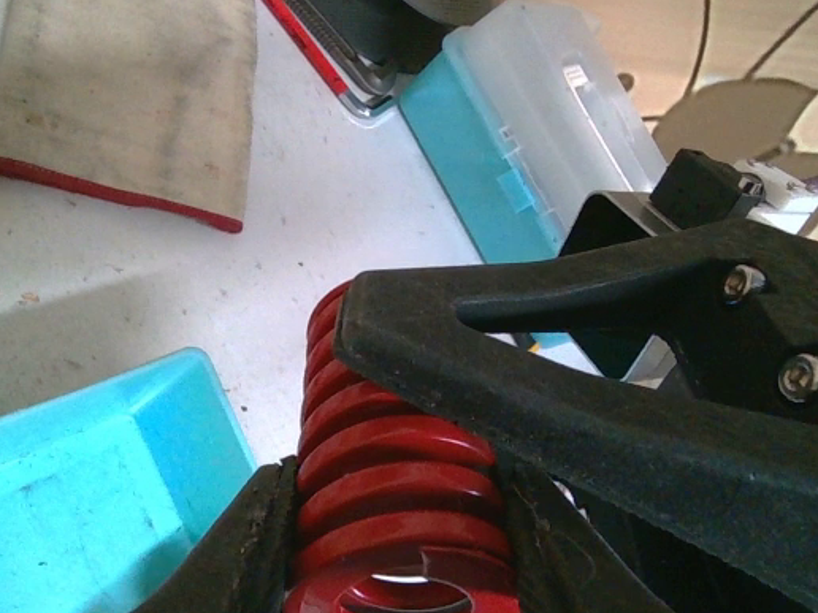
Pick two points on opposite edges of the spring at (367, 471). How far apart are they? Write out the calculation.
Actual size: about 2.7 cm
Edges: (299, 466), (492, 482)
Size in pixels = sqrt((492 - 299)^2 + (482 - 466)^2) = 194 px
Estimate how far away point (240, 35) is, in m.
0.38
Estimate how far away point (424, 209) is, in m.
0.49
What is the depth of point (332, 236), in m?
0.41
